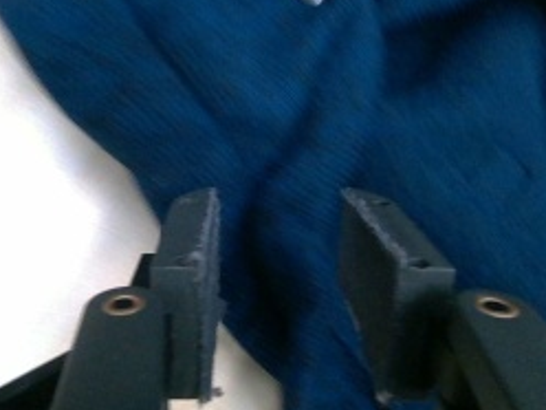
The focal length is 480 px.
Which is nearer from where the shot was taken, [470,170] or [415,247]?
[415,247]

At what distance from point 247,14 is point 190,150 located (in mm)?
62

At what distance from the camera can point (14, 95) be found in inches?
6.00

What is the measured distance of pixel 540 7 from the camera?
20.6cm

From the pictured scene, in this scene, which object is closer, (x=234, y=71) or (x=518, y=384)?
(x=518, y=384)

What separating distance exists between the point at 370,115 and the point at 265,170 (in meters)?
0.05

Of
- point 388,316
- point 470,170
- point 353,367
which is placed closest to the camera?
point 388,316

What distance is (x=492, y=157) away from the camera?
7.21 inches

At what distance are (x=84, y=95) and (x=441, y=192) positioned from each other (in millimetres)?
125

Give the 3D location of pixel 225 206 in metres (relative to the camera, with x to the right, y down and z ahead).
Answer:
(-0.015, 0.000, 0.144)

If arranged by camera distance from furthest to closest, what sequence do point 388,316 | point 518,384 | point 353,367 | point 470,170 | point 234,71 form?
point 470,170
point 234,71
point 353,367
point 388,316
point 518,384

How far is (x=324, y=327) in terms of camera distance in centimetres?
13.8

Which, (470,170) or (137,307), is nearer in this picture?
(137,307)

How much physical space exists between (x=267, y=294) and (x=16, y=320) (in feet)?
0.25

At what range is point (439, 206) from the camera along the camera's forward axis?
0.563 feet

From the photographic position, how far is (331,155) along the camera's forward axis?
15.9cm

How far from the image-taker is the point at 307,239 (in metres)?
0.14

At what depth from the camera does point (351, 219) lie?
0.331 ft

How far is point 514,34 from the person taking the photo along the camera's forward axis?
19.9cm

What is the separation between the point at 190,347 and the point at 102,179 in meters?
0.09

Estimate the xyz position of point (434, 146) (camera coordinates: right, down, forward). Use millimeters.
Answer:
(59, -21, 179)

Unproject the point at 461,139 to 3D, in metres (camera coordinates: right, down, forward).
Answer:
(0.069, -0.024, 0.182)

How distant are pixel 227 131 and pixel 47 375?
0.334 feet
